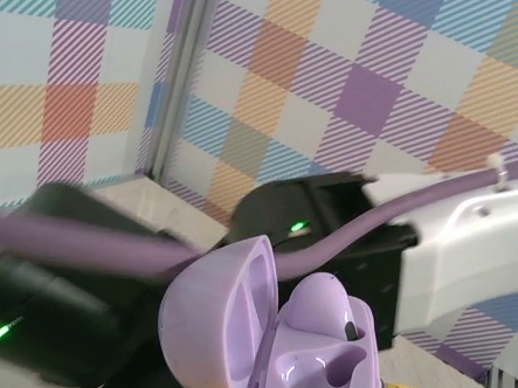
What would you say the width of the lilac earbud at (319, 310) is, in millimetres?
Around 12 mm.
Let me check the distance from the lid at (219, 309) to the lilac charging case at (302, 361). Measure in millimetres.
Around 20 mm.
